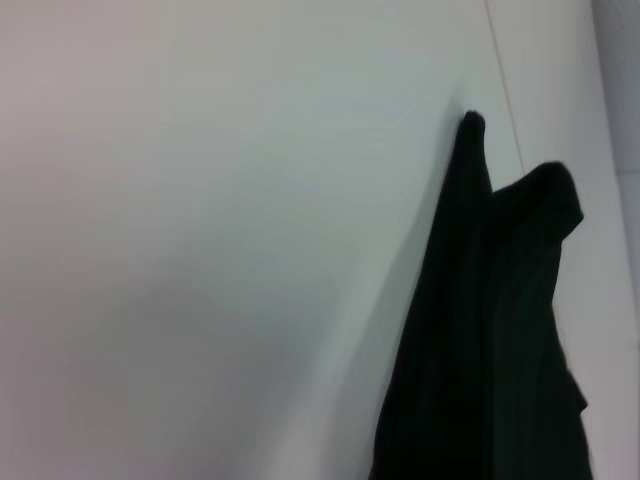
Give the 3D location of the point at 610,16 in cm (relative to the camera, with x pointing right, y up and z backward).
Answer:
(42.8, 32.8, -88.6)

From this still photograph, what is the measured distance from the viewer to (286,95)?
0.172 m

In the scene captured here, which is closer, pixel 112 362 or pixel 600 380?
pixel 112 362

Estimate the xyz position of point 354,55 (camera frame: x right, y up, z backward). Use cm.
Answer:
(1.4, 6.4, -20.9)

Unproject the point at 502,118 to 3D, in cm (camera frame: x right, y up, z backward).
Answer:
(11.9, 7.9, -38.5)

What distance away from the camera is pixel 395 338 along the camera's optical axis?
0.225m

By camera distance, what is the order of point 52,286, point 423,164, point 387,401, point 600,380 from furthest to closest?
point 600,380 → point 423,164 → point 387,401 → point 52,286

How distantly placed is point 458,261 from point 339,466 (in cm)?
11.6

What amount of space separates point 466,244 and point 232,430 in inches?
6.36

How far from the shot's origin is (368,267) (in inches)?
8.24

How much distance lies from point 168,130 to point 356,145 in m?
0.088

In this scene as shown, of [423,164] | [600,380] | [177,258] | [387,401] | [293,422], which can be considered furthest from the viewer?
[600,380]

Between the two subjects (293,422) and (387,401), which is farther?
(387,401)

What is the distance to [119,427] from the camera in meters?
0.116

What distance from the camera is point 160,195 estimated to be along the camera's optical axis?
129 mm

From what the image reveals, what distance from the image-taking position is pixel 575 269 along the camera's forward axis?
0.597m

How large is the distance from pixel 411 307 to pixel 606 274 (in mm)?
669

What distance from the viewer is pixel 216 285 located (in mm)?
142

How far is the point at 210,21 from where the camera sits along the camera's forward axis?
0.477ft

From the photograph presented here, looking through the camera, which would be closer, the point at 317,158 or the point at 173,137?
the point at 173,137

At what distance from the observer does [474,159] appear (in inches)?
11.78

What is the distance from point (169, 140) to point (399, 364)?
134 mm
